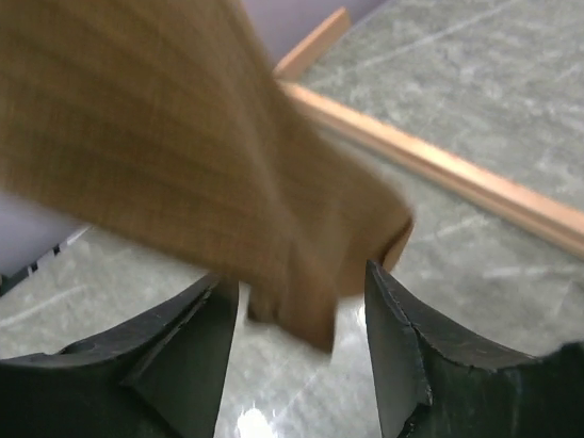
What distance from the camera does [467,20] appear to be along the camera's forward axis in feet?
1.464

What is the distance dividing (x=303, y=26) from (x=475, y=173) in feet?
1.013

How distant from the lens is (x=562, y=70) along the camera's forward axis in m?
0.369

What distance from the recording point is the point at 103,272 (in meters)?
0.421

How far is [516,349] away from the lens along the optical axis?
0.263 metres

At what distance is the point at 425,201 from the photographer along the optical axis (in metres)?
0.343

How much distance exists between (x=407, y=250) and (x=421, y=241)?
14 millimetres

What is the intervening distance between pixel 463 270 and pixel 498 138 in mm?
131

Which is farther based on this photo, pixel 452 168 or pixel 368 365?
pixel 452 168

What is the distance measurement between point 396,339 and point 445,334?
1.0cm

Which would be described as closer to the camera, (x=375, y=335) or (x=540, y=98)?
(x=375, y=335)

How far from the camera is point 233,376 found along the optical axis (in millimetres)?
318

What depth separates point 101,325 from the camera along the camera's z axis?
386mm

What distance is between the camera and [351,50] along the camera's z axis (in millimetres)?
481

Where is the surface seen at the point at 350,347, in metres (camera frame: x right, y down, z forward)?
(0.042, 0.093, 0.299)

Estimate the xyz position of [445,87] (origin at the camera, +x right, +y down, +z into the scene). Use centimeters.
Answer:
(15.2, -12.9, 40.4)

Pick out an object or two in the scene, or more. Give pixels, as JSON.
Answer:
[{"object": "brown sock", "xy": [178, 128]}]

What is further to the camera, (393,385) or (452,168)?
(452,168)
